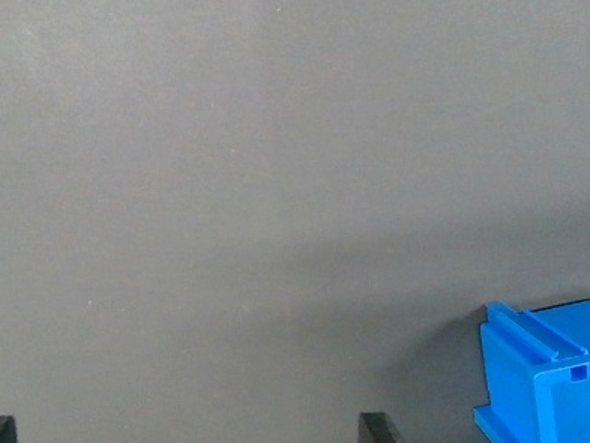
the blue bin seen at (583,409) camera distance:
66.0 centimeters
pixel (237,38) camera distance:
54.2 centimeters
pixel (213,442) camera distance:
62.1 centimeters
